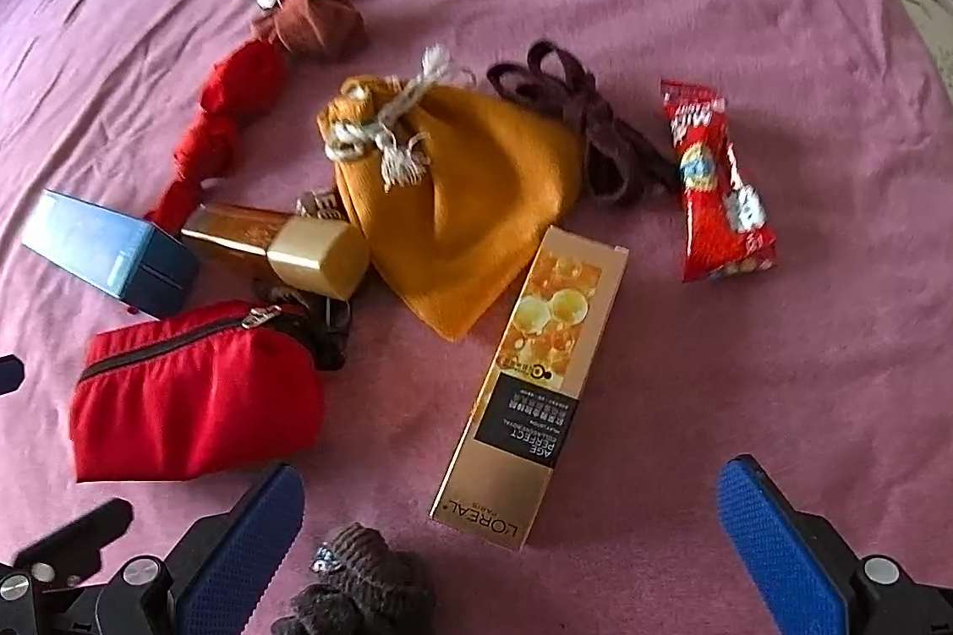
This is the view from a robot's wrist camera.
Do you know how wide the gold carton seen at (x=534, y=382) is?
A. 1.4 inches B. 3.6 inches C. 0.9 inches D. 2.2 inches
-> A
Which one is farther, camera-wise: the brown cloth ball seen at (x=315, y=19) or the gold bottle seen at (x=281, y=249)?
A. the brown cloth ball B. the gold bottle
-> A
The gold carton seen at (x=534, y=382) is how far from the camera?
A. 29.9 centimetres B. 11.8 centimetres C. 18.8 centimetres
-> C
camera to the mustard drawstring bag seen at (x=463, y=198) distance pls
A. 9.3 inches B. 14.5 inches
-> A
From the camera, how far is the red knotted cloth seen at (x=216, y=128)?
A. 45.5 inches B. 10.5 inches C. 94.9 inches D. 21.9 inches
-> B
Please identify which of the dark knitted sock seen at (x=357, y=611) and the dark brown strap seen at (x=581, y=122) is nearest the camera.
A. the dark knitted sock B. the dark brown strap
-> A
